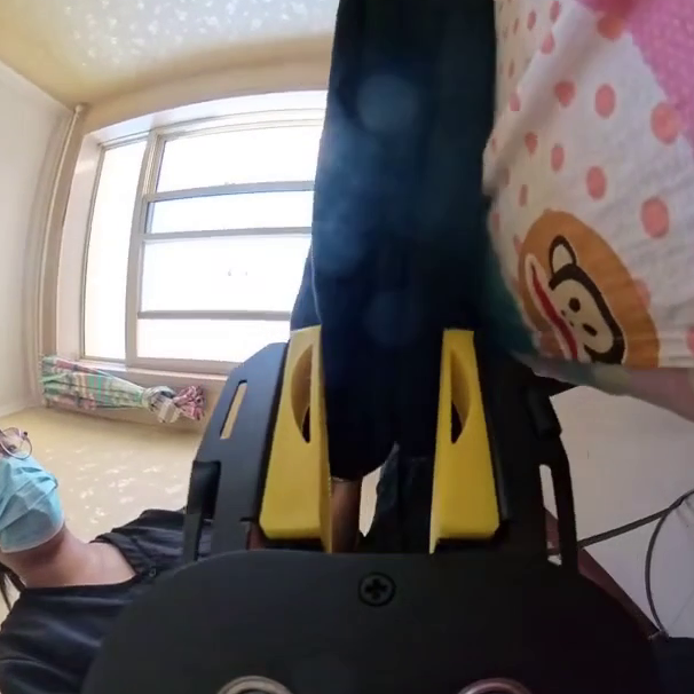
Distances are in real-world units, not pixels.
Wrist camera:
The distance of the spot at [176, 211] from the spot at [176, 480] is about 1.73 m.
The distance of the spot at [144, 278] from the spot at [179, 124] is about 1.16 m.
The distance of the spot at [192, 207] from the spot at [197, 120] is about 0.67 m.
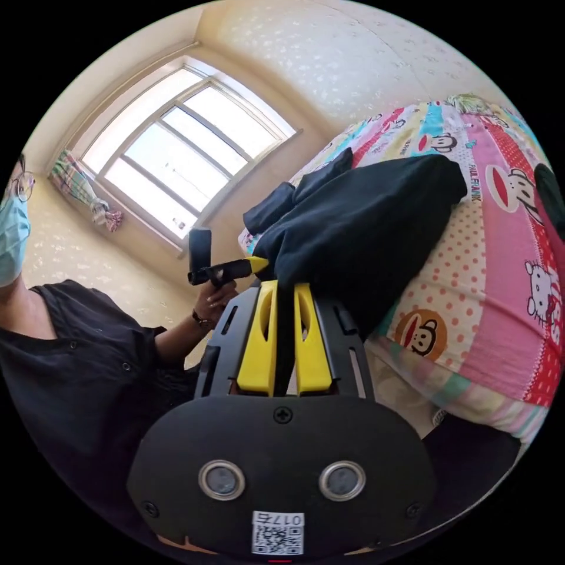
The distance of the spot at [221, 246] from the spot at [173, 211] is about 0.65 m.
The distance of the spot at [193, 296] from the spot at [357, 159] is about 1.74 m.
The distance of the spot at [205, 183] from the spot at [220, 156] is about 0.35 m.
